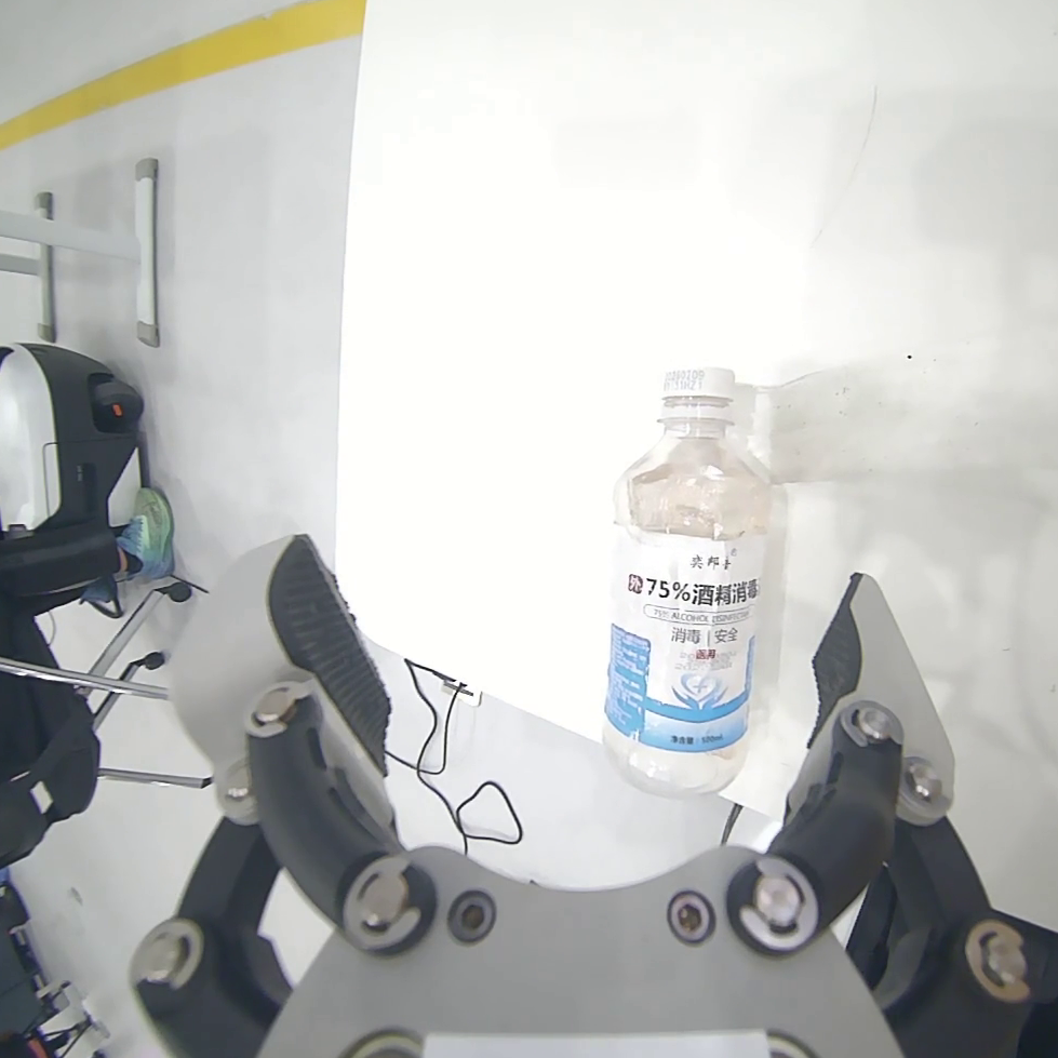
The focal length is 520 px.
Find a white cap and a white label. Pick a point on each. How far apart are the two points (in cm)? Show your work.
White cap: pixel (710, 379), depth ≈ 19.4 cm
White label: pixel (686, 597), depth ≈ 20.2 cm
Gap across the image ≈ 8.3 cm
Depth gap = 20.2 − 19.4 = 0.8 cm
Total distance = √(gap across the image² + depth gap²) = √(8.3² + 0.8²) = 8.3 cm
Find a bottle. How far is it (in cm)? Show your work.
Pixel: (696, 501)
Edge pixels: (676, 796), (699, 368)
Size in the image = √((699 − 676)² + (796 − 368)²) = 429 px
Physical size ≈ 17.4 cm
Distance = focal length × physical size ÷ size in the image = 520 × 17.4 ÷ 429 = 21.1 cm
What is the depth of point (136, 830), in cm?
203.5
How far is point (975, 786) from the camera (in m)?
0.222
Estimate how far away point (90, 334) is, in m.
1.530
